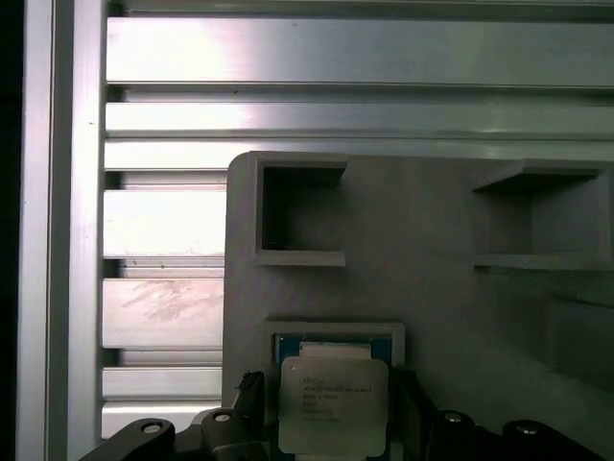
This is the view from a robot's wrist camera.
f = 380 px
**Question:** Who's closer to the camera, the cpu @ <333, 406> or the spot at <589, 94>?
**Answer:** the cpu @ <333, 406>

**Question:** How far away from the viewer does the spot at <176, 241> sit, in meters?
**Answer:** 0.17 m

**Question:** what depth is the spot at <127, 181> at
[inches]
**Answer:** 7 in

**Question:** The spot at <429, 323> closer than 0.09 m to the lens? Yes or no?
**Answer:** no

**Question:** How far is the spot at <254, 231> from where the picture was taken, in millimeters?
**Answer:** 125 mm

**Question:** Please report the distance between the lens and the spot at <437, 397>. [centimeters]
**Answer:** 16 cm

